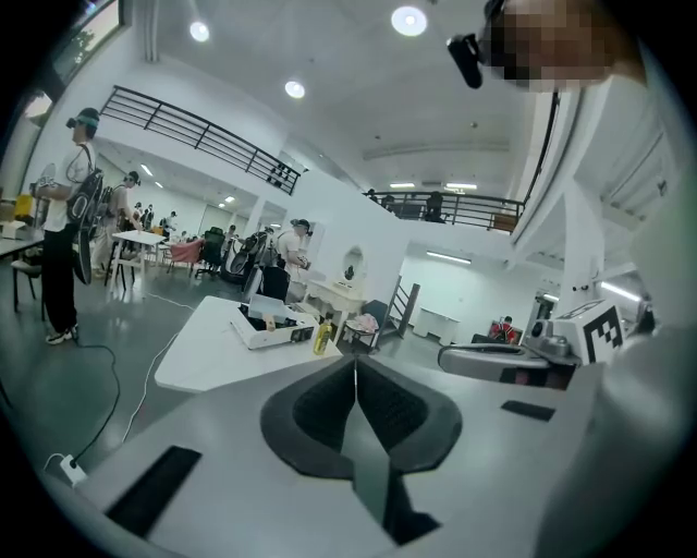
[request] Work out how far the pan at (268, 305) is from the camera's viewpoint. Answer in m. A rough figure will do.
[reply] About 0.75 m from the camera.
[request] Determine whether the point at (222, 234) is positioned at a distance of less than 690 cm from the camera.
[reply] Yep
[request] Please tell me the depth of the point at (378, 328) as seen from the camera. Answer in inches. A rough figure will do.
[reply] Around 90 in.
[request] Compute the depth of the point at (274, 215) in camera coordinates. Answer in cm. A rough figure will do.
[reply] The depth is 491 cm.
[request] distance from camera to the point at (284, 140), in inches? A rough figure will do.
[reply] Approximately 157 in.
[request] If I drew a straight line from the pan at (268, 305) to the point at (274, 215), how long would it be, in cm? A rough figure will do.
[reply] Close to 513 cm.
